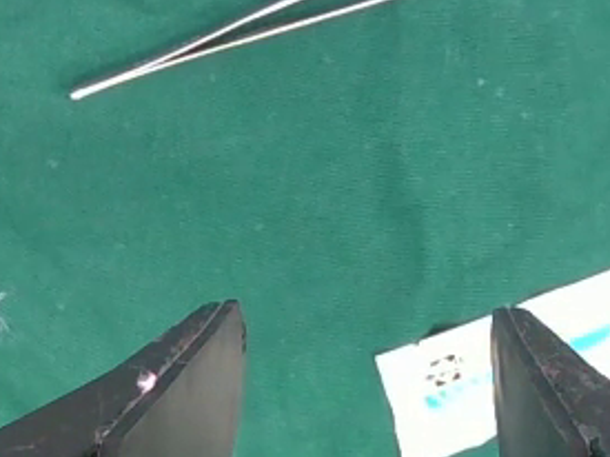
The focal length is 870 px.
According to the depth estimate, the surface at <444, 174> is 0.258 meters from the camera.
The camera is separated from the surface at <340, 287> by 0.264 meters.
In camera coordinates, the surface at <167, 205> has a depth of 0.244 meters.
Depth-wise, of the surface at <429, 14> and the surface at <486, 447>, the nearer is the surface at <429, 14>.
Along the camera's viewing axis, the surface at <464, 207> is 0.263 meters out.
